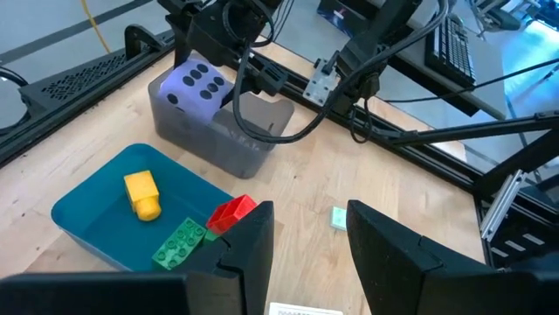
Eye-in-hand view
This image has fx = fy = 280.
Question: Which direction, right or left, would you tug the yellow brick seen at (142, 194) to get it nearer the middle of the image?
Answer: Right.

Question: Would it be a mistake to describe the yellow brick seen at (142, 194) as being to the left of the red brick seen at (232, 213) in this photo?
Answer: No.

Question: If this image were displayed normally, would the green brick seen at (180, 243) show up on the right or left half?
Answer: Left.

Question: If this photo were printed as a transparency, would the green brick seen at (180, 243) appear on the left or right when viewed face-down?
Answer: Right.

